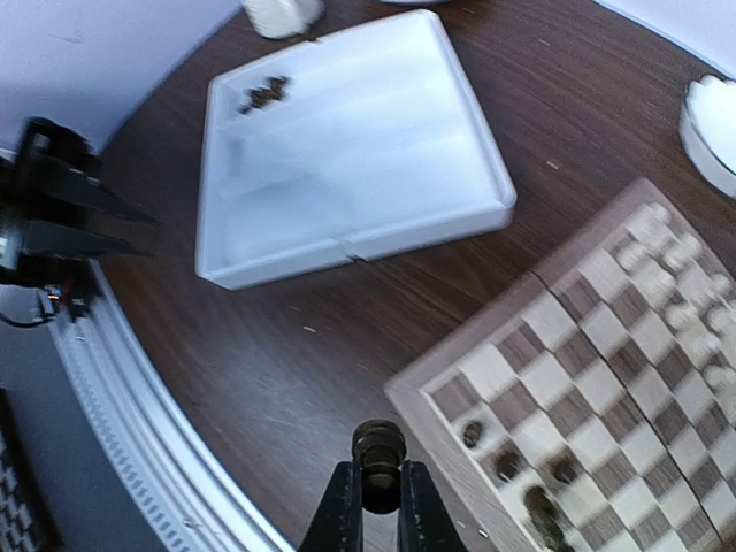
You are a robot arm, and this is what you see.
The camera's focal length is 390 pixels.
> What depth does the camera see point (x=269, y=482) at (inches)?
About 11.8 inches
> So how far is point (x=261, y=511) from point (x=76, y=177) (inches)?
About 11.8 inches
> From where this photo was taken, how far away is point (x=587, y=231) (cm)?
About 27.7 centimeters
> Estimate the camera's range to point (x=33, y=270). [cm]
About 17.6 centimeters
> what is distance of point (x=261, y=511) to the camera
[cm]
About 29.3 centimeters
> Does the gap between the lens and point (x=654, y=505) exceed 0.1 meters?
Yes
